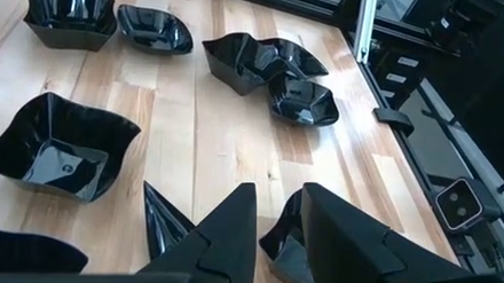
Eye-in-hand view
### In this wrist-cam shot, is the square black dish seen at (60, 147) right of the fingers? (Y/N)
N.

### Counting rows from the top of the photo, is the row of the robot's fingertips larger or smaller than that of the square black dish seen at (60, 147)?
Larger.

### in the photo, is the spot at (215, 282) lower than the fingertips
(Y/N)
Y.

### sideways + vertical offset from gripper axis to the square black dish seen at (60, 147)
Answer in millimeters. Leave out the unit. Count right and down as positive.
-169, 59

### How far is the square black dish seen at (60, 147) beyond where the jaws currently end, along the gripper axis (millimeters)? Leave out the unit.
194

